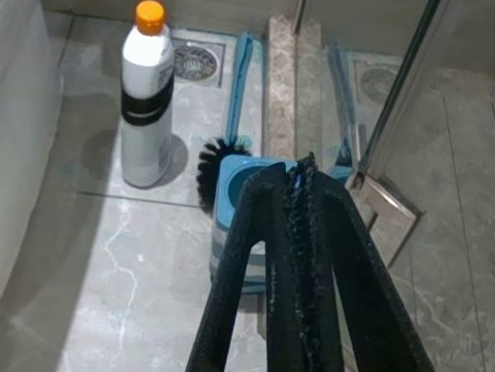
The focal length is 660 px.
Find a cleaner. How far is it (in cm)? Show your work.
Pixel: (148, 46)
Opposite edges: (122, 93), (172, 94)
Apparent span = √((172 − 122)² + (94 − 93)²) = 50 px
Actual span ≈ 6.1 cm
Depth = focal length × actual span / apparent span = 660 × 6.1 / 50 = 80.5 cm
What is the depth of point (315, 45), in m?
1.005
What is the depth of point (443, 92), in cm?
46.1
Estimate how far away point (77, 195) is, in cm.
89.2
